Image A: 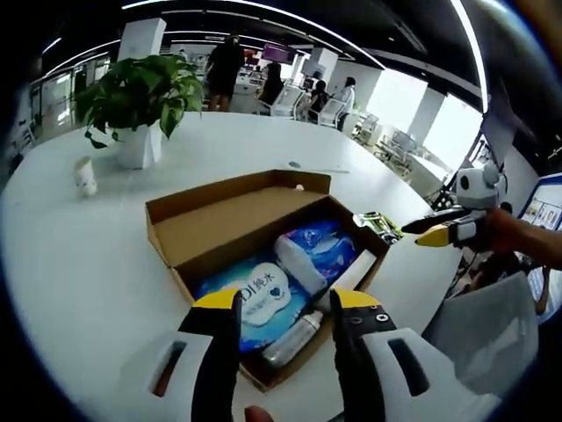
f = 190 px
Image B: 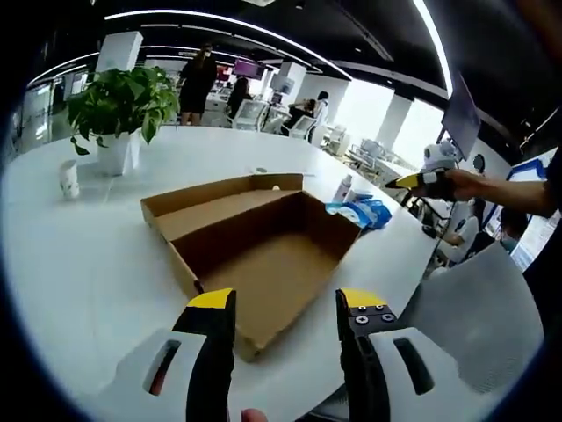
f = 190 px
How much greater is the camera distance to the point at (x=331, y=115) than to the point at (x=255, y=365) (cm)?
524.9
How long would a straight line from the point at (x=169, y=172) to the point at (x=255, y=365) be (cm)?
50.4
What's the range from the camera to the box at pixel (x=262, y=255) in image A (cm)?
28.0
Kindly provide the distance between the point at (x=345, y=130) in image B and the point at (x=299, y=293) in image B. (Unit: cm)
519.8
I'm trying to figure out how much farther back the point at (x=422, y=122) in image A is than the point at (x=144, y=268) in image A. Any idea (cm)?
337.6
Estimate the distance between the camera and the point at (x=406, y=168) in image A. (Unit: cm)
351.9
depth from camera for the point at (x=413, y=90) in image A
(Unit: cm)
353.2
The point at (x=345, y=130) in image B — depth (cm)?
465.8
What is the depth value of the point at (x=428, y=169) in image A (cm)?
180.5
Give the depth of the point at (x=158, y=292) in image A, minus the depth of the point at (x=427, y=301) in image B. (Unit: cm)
-9.9
